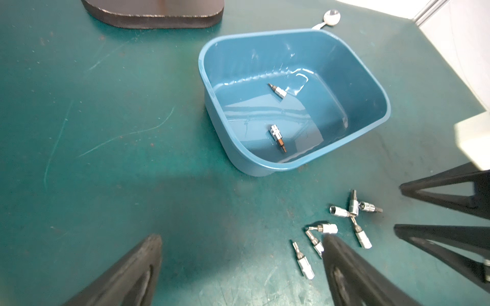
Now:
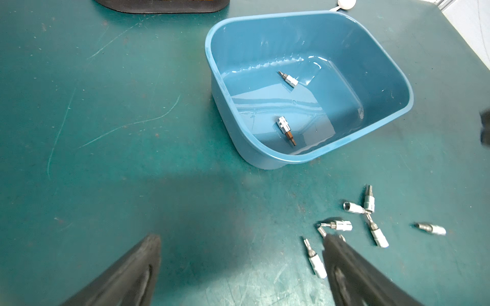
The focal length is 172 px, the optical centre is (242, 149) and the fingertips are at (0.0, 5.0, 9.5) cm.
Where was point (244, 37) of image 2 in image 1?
[235, 53]
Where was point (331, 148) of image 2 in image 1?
[317, 155]
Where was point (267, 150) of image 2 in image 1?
[256, 159]
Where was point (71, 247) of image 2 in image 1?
[67, 255]
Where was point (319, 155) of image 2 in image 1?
[305, 162]
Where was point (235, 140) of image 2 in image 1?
[226, 149]
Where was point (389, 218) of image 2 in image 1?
[373, 220]
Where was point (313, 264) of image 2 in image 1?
[301, 266]
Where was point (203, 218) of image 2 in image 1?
[197, 224]
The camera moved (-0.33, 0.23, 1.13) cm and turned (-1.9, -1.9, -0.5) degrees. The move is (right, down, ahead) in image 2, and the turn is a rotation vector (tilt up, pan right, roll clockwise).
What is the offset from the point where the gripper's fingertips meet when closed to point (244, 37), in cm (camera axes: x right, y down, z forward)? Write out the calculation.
In image 1: (235, 53)
Lens distortion: small
Corrected for the turn = (235, 53) rotated by (1.9, 1.9, 0.5) degrees = (242, 45)
Parallax in y = 45 - 37 = 8 px, too small to triangulate
Depth by eye ≈ 20.5 cm
Right of the camera ≈ 0.2 cm
Down from the camera ≈ -12.5 cm
From the fingertips = (right, down, depth) - fingertips = (0.2, -12.5, 20.5) - (0.0, 5.0, 9.5) = (0.2, -17.5, 11.0) cm
Between the fingers? no
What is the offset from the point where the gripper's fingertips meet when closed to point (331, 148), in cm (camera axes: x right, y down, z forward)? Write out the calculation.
In image 1: (317, 155)
Lens distortion: small
Corrected for the turn = (317, 155) rotated by (1.9, 1.9, 0.5) degrees = (324, 150)
Parallax in x = 324 - 331 = -7 px, too small to triangulate
Depth by eye ≈ 14.8 cm
Right of the camera = (x - centre x) · depth / focal length = (331 - 242) · 14.8 / 172 = 7.7 cm
Down from the camera = (y - centre y) · depth / focal length = (148 - 149) · 14.8 / 172 = -0.1 cm
From the fingertips = (right, down, depth) - fingertips = (7.7, -0.1, 14.8) - (0.0, 5.0, 9.5) = (7.7, -5.1, 5.3) cm
Between the fingers? no
